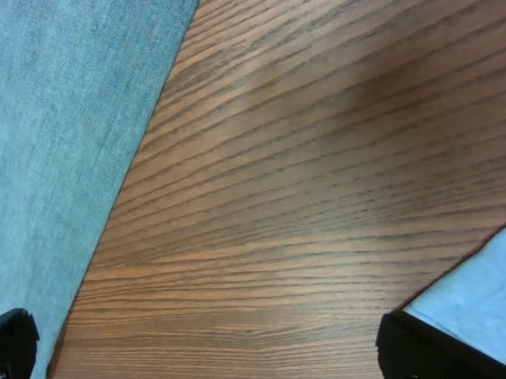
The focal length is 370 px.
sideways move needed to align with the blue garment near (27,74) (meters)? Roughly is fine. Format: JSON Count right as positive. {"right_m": -0.13}
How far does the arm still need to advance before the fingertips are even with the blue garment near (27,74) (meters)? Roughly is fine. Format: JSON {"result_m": 0.19}
